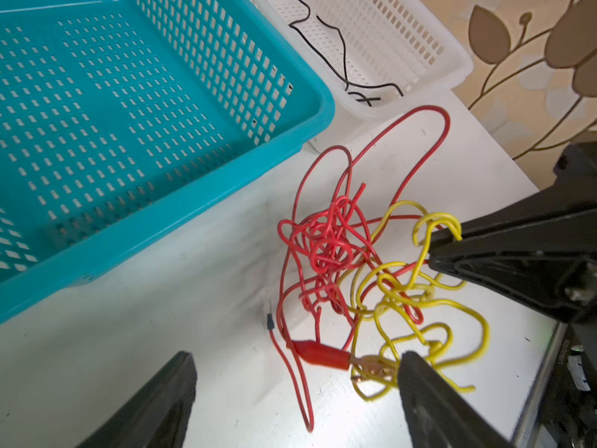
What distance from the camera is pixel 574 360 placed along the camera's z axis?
0.988 ft

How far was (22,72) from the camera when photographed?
237mm

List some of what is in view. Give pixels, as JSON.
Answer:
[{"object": "red alligator clip", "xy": [322, 355]}]

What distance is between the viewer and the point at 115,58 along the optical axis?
277 mm

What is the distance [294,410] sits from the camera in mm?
203

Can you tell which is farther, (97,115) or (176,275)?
(97,115)

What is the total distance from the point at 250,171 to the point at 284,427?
0.610 feet

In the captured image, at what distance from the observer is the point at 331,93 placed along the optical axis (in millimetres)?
212

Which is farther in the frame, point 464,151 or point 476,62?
point 476,62

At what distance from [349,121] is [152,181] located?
195 mm

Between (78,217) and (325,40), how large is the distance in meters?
0.420

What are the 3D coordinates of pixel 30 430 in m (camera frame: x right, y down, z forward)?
(-0.166, 0.119, 0.154)

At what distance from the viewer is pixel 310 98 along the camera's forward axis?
210 millimetres

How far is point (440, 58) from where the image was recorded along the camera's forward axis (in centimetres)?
34.9

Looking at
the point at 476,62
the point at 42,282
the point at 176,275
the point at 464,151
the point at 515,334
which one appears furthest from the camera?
the point at 476,62

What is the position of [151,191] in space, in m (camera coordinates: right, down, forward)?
(-0.138, -0.028, 0.233)

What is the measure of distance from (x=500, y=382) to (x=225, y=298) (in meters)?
0.311

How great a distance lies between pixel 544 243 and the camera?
11.6cm
